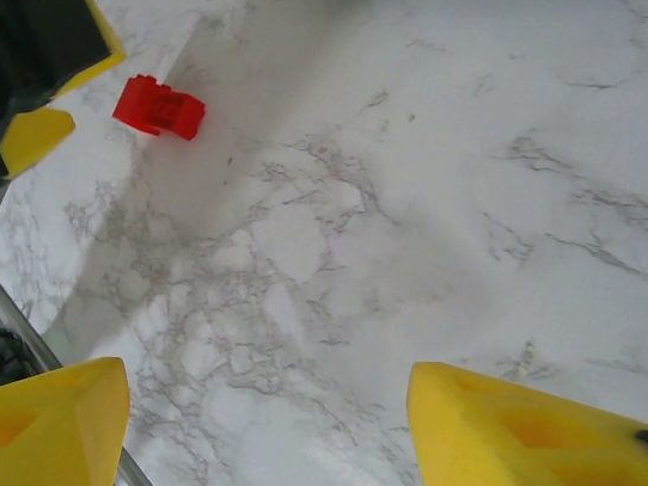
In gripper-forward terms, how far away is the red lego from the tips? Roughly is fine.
31 cm.
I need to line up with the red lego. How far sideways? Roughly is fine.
10 cm to the left.
